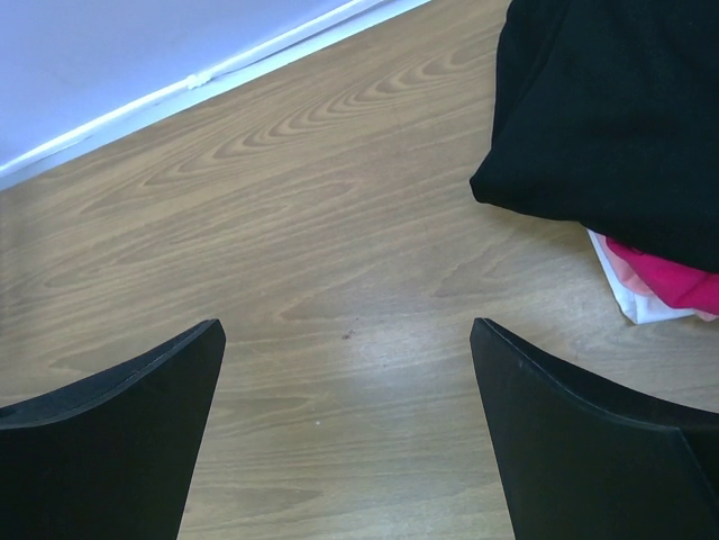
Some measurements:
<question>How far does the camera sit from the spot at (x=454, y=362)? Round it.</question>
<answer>Depth: 32 cm.</answer>
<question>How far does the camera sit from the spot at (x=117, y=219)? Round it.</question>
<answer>Depth: 47 cm.</answer>
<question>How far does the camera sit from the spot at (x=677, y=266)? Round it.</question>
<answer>Depth: 22 cm.</answer>
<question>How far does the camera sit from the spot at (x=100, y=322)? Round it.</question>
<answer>Depth: 46 cm.</answer>
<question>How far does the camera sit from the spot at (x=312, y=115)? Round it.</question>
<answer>Depth: 40 cm.</answer>
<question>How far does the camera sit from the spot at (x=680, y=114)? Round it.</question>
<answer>Depth: 21 cm.</answer>
